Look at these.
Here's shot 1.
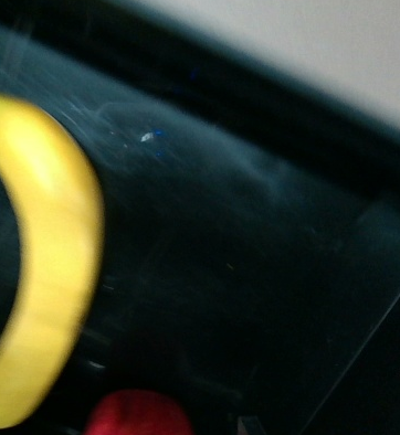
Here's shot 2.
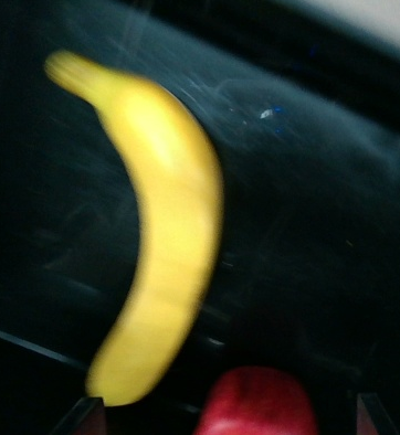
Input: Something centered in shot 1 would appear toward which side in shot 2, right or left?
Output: Right
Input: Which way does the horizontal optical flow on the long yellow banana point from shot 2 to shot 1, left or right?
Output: Left
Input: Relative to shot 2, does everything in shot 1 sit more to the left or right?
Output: Left
